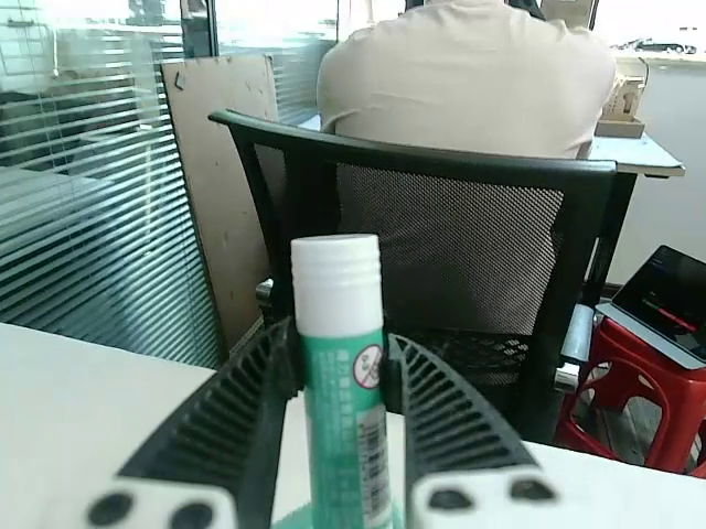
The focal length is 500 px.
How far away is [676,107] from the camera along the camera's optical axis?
1.650 meters

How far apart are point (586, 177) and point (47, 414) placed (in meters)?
0.530

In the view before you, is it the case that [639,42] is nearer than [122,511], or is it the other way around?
[122,511]

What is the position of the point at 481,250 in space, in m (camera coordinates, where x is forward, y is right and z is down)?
(0.558, 0.150, -0.007)

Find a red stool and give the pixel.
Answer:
(651, 386)

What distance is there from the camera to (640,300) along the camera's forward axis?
1.120 m

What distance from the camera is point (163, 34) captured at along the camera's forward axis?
89.4cm

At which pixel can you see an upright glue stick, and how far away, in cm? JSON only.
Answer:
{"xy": [340, 365], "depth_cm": 12.4}

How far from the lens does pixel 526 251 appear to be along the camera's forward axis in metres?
0.537

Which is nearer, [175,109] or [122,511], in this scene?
[122,511]

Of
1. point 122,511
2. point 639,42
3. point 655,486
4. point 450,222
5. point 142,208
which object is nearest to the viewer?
point 122,511

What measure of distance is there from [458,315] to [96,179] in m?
0.598

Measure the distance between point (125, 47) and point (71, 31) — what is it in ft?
0.324

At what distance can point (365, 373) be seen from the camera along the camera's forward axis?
4.95 inches

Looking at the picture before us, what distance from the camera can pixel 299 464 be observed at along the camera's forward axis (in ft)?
1.316

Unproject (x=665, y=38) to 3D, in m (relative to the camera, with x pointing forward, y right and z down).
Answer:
(1.642, 1.048, -0.721)

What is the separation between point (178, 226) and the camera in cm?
98.0

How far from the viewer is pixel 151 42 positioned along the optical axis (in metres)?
0.873

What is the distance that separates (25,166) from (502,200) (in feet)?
2.073

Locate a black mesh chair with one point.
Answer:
(463, 231)
